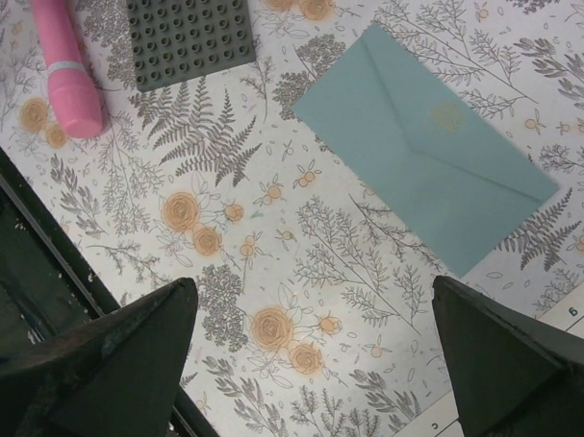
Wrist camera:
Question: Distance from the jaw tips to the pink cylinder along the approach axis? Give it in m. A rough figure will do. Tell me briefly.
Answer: Close to 0.29 m.

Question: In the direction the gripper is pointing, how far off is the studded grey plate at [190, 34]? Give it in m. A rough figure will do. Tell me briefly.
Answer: 0.34 m.

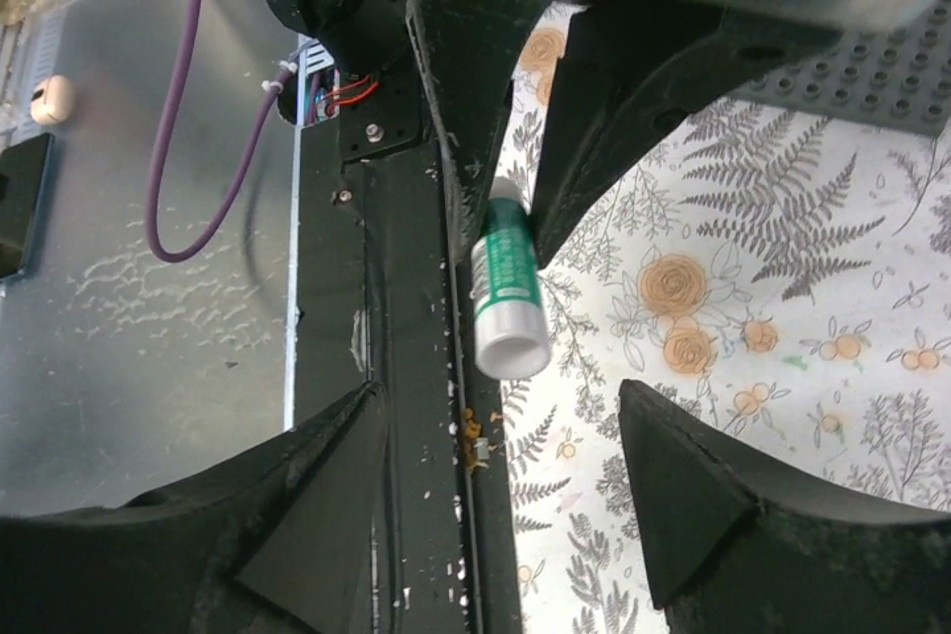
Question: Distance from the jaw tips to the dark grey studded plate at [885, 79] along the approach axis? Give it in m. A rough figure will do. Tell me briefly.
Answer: Close to 0.24 m.

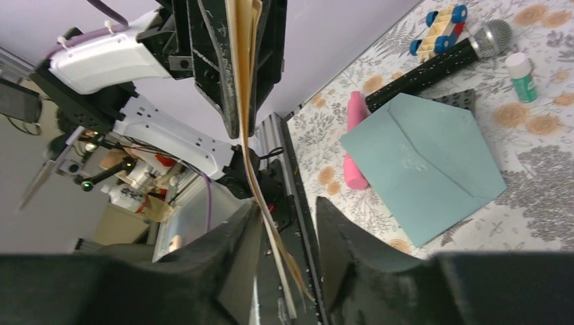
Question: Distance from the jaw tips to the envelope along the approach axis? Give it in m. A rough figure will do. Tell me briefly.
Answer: Close to 0.21 m.

